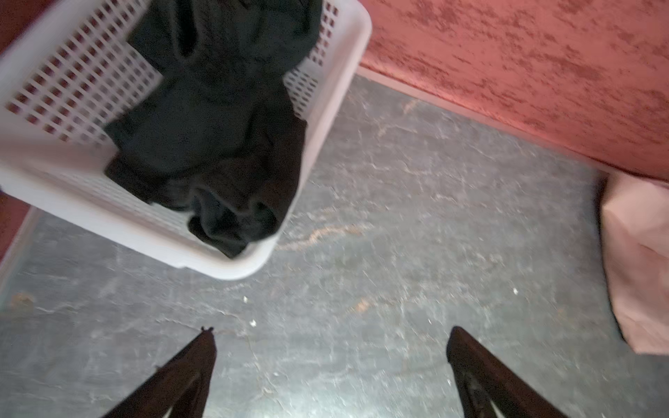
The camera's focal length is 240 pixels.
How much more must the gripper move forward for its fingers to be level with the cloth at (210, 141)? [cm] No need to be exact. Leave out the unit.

22

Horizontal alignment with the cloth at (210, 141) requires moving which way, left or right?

left

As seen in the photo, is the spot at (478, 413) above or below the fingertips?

below

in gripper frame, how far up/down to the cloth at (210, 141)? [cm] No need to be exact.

up: 3

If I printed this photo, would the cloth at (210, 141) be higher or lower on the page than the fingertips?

higher

